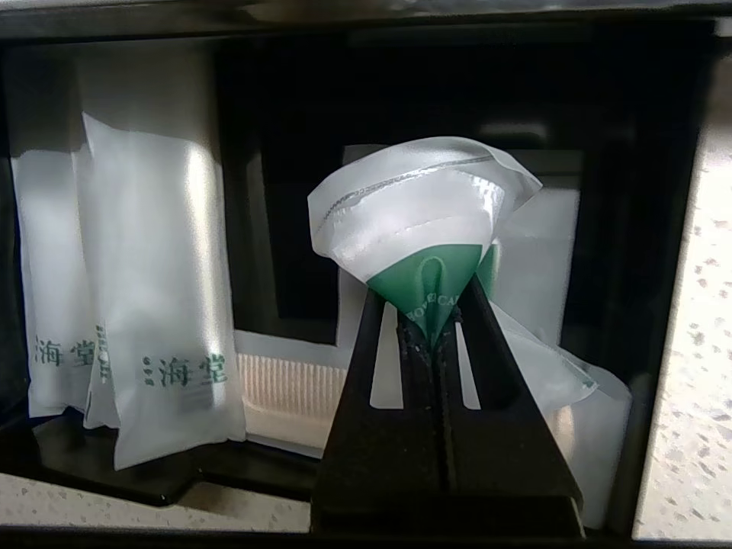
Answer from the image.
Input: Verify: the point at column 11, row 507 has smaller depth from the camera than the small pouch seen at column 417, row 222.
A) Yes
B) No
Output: B)
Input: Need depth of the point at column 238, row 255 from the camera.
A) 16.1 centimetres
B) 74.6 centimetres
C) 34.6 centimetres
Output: A)
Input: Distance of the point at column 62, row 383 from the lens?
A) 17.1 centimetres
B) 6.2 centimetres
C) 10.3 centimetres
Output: A)
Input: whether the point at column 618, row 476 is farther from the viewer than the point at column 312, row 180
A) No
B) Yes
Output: A)
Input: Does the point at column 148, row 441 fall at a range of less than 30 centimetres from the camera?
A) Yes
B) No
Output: A)
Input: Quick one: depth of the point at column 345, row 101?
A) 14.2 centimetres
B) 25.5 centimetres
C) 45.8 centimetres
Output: A)
